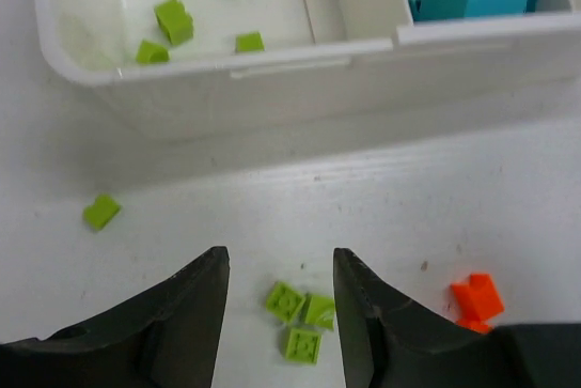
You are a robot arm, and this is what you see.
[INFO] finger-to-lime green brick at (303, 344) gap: 0.08 meters
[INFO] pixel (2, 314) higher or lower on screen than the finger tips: lower
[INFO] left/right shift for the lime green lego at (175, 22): 0.06 meters to the left
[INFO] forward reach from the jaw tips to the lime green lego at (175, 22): 0.13 meters
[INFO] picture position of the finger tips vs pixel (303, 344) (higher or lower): higher
